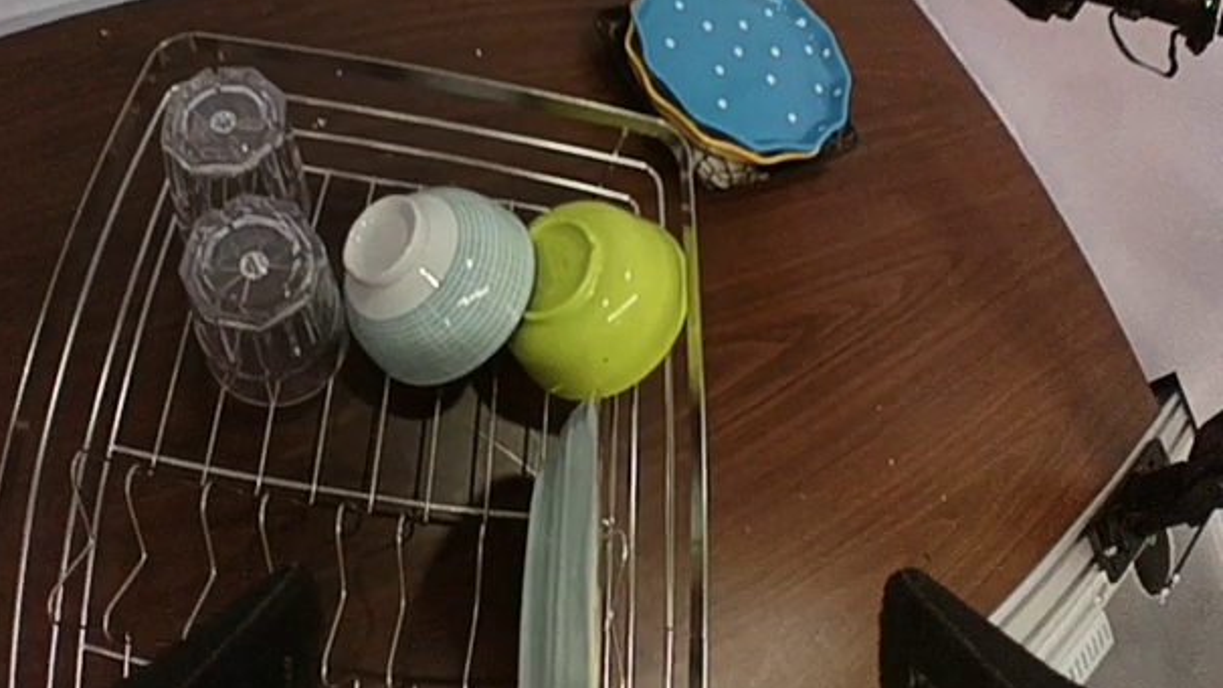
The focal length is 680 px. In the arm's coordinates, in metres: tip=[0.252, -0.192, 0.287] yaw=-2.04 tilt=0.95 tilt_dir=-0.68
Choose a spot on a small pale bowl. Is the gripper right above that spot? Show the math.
Small pale bowl: at (439, 262)
Going straight down, the gripper lands at: (448, 600)
Offset right in the picture ≈ -0.025 m
Offset up in the picture ≈ 0.153 m
Picture right, in the arm's axes = (cos(yaw), sin(yaw)) = (cos(-2.04), sin(-2.04)) = (-0.452, -0.892)
Picture up, in the arm's axes = (-sin(yaw), cos(yaw)) = (0.892, -0.452)
Move = offset right · picture right + offset up · picture up = -0.025 · (-0.452, -0.892) + 0.153 · (0.892, -0.452) = (0.148, -0.047) m
New position = tip + move = (0.252, -0.192) + (0.148, -0.047) = (0.400, -0.239) m
Length of the move = √(0.148² + (-0.047)²) = 0.155 m
Lined up (within 0.02 m)? 0.155 ≥ 0.02, so no
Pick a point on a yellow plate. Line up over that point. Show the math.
Yellow plate: at (726, 150)
Going straight down, the gripper lands at: (448, 600)
Offset right in the picture ≈ 0.168 m
Offset up in the picture ≈ 0.308 m
Picture right, in the arm's axes = (cos(yaw), sin(yaw)) = (cos(-2.04), sin(-2.04)) = (-0.452, -0.892)
Picture up, in the arm's axes = (-sin(yaw), cos(yaw)) = (0.892, -0.452)
Move = offset right · picture right + offset up · picture up = 0.168 · (-0.452, -0.892) + 0.308 · (0.892, -0.452) = (0.199, -0.289) m
New position = tip + move = (0.252, -0.192) + (0.199, -0.289) = (0.451, -0.481) m
Length of the move = √(0.199² + (-0.289)²) = 0.351 m
Lined up before moving (within 0.02 m)? 0.351 ≥ 0.02, so no
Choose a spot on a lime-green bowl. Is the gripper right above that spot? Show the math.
Lime-green bowl: at (605, 314)
Going straight down, the gripper lands at: (448, 600)
Offset right in the picture ≈ 0.058 m
Offset up in the picture ≈ 0.138 m
Picture right, in the arm's axes = (cos(yaw), sin(yaw)) = (cos(-2.04), sin(-2.04)) = (-0.452, -0.892)
Picture up, in the arm's axes = (-sin(yaw), cos(yaw)) = (0.892, -0.452)
Move = offset right · picture right + offset up · picture up = 0.058 · (-0.452, -0.892) + 0.138 · (0.892, -0.452) = (0.097, -0.114) m
New position = tip + move = (0.252, -0.192) + (0.097, -0.114) = (0.349, -0.306) m
Length of the move = √(0.097² + (-0.114)²) = 0.150 m
Lined up (within 0.02 m)? 0.150 ≥ 0.02, so no
